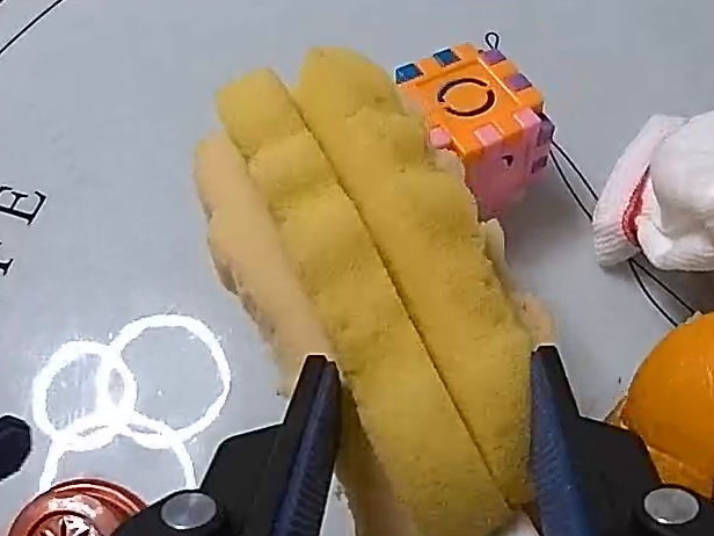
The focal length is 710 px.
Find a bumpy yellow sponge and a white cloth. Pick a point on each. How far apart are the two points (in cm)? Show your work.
Bumpy yellow sponge: pixel (419, 212), depth ≈ 12.7 cm
White cloth: pixel (708, 192), depth ≈ 15.8 cm
Difference in the image plane ≈ 6.7 cm
Depth difference = 15.8 - 12.7 = 3.1 cm
Straight-line distance = √(difference in the image plane² + depth difference²) = √(6.7² + 3.1²) = 7.4 cm
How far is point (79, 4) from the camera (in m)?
0.29
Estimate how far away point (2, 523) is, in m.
0.16
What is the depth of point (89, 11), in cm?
28.7
